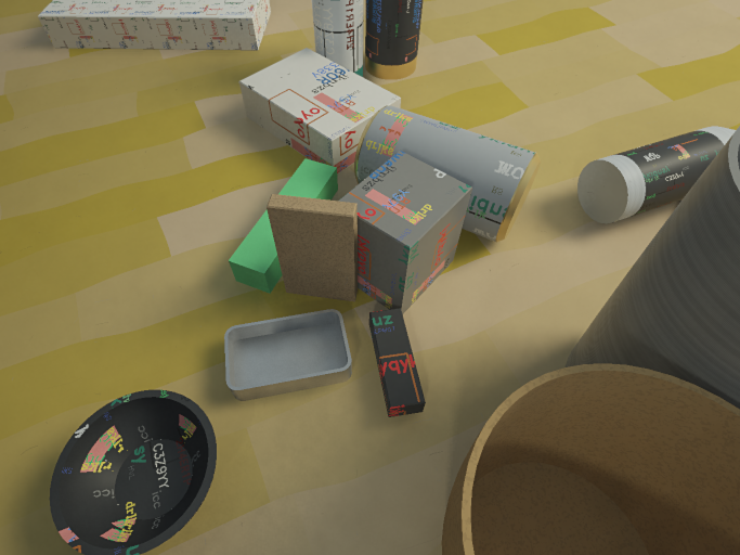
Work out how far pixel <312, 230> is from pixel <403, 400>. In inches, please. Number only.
4.3
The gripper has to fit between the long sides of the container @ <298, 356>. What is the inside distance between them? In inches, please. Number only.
1.6
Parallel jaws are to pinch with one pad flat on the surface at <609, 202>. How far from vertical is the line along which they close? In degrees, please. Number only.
90
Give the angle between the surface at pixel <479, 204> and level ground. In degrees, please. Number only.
69
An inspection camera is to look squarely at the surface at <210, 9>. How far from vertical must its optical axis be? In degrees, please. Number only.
0
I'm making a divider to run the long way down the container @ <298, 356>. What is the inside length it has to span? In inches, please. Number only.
2.8
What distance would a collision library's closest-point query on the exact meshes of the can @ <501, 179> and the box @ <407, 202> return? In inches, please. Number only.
0.2
